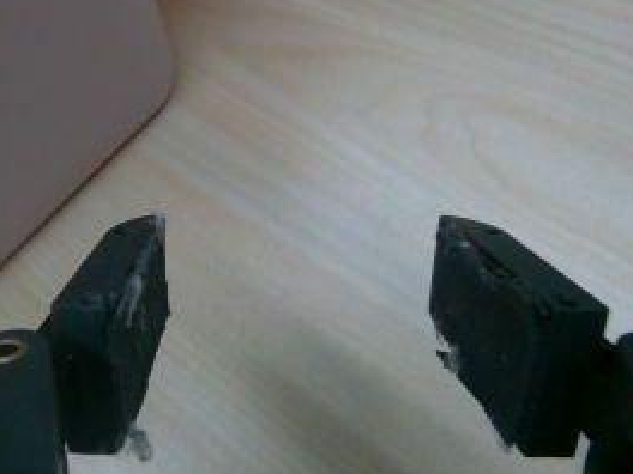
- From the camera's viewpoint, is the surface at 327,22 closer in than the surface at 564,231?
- No
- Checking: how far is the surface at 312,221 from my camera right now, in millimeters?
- 155 mm
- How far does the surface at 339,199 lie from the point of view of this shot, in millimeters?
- 158 mm
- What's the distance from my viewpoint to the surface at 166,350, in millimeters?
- 139 mm
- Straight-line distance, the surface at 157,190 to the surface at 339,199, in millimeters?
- 58 mm
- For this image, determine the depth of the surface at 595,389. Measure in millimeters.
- 73 mm
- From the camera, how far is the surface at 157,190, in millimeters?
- 162 mm
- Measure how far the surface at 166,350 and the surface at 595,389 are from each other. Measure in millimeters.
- 102 mm
